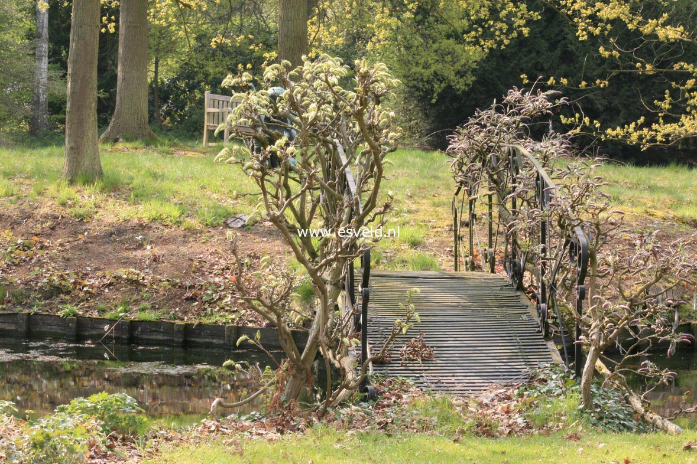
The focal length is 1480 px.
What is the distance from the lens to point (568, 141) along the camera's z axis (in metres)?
16.4

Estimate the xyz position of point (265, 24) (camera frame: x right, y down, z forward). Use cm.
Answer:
(-251, -627, 4472)

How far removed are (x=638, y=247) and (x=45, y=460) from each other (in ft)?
15.3

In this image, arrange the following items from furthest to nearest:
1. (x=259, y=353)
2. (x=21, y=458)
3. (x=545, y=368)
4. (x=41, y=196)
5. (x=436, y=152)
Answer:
(x=436, y=152) → (x=41, y=196) → (x=259, y=353) → (x=545, y=368) → (x=21, y=458)

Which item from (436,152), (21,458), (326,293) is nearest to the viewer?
(21,458)

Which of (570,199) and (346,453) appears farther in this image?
(570,199)

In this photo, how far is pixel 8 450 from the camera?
29.3 ft

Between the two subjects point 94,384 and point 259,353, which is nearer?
point 94,384

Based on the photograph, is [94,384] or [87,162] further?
[87,162]

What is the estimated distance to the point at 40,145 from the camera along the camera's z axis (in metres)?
40.1

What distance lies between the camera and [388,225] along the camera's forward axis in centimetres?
2347

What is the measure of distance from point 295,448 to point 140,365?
8271mm

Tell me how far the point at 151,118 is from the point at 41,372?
3211cm

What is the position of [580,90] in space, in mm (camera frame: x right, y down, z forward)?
(5944, -3638, 37937)

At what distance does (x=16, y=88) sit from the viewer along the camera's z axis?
4062cm

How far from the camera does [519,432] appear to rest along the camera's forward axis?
1063 centimetres

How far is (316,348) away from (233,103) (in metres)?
24.9

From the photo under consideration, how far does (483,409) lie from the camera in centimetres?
1144

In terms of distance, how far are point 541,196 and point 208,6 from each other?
1354 inches

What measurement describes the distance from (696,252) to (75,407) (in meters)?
14.0

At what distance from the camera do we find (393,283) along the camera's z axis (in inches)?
628

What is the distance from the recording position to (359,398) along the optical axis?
11.9 metres

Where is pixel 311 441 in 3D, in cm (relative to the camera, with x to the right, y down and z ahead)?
(-24, 136, 957)
